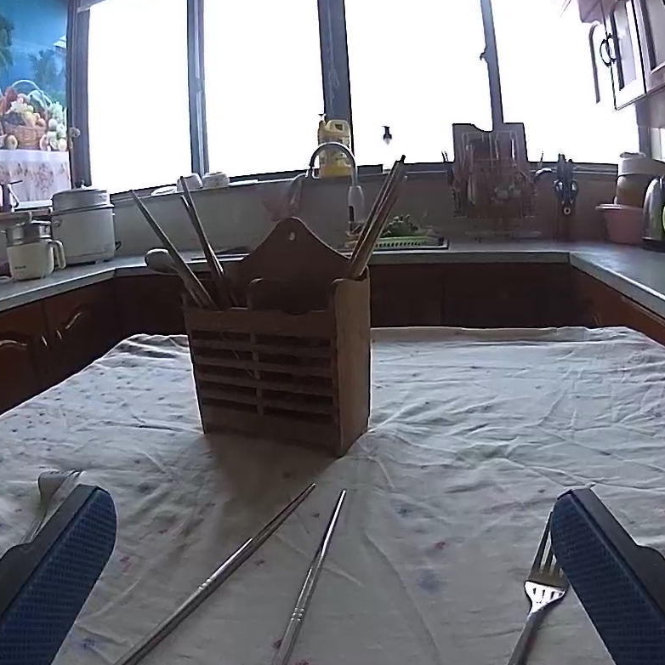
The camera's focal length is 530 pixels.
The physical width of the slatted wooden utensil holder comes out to 16 cm.
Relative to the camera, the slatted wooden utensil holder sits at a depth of 42 cm.
